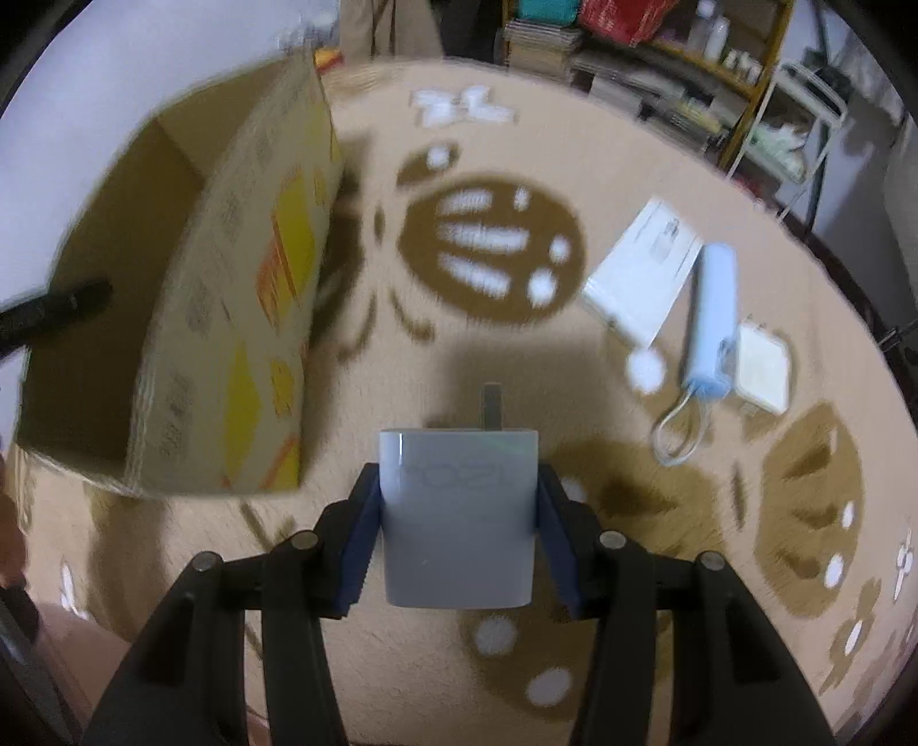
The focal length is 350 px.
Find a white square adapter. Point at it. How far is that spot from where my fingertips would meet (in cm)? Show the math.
Where the fingertips would meet: at (459, 479), depth ≈ 12.9 cm
White square adapter: at (457, 490), depth ≈ 10.3 cm
Ahead = object depth - fingertip depth = 10.3 - 12.9 = -2.6 cm
Right of the fingertips ≈ -0.1 cm
Down from the fingertips ≈ -0.4 cm
Distance = √(ahead² + right² + down²) = √((-2.6)² + (-0.1)² + (-0.4)²) = 2.6 cm
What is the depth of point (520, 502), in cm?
10.3
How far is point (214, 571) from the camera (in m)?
0.059
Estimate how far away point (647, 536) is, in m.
0.157
